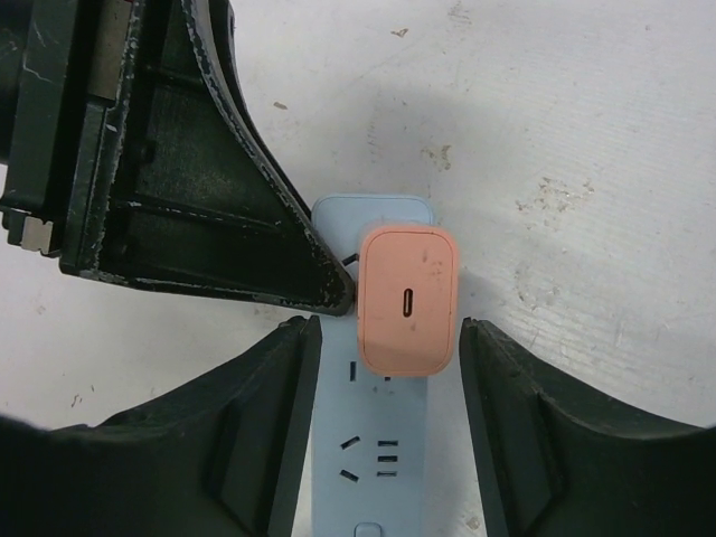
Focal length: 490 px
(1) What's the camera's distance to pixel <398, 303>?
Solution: approximately 133mm
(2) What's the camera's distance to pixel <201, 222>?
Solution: approximately 158mm
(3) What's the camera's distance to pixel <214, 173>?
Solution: approximately 155mm
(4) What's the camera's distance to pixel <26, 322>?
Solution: approximately 380mm
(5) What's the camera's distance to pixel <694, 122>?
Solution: approximately 220mm
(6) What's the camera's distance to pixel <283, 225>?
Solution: approximately 161mm
